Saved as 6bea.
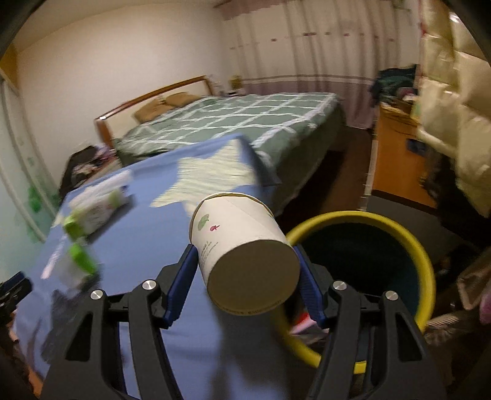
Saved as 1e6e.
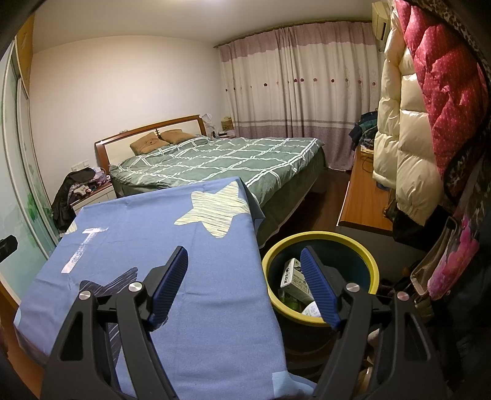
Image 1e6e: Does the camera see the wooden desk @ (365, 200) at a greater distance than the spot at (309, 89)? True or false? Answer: False.
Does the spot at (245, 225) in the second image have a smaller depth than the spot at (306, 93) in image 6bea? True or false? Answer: True.
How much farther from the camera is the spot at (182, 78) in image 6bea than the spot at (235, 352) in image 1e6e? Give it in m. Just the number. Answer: 2.207
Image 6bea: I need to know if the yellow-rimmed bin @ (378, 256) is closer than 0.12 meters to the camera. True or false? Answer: False.
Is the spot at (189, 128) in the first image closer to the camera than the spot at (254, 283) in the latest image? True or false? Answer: False.
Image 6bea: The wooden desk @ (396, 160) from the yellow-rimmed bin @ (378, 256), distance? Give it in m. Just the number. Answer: 0.558
